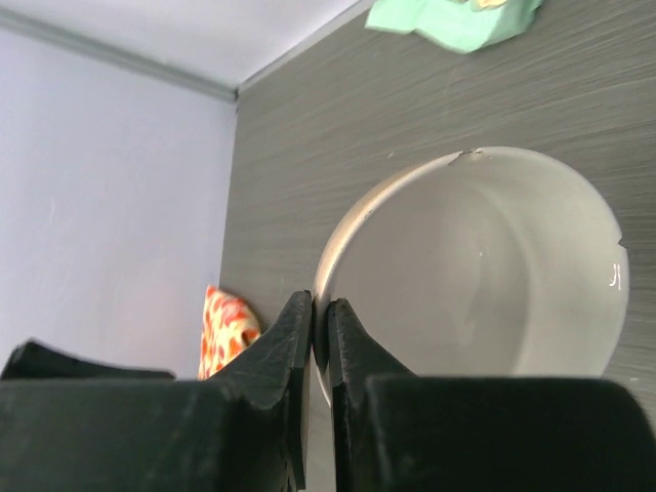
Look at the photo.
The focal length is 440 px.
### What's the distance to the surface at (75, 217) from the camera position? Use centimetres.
80.5

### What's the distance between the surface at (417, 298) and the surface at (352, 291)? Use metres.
0.030

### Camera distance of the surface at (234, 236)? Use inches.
33.5

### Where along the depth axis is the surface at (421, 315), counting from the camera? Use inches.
6.8

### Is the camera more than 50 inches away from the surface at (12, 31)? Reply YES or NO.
NO

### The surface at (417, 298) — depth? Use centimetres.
17.2

